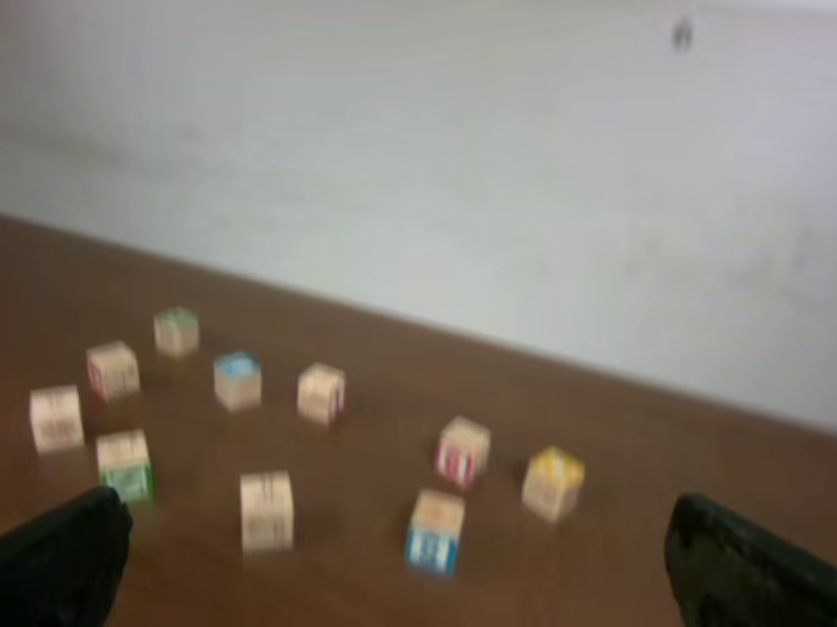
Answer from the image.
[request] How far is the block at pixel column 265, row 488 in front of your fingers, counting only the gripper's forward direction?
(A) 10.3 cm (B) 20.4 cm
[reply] B
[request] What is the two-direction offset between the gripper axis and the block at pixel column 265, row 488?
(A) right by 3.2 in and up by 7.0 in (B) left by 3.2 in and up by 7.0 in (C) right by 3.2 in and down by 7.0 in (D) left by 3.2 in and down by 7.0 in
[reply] D
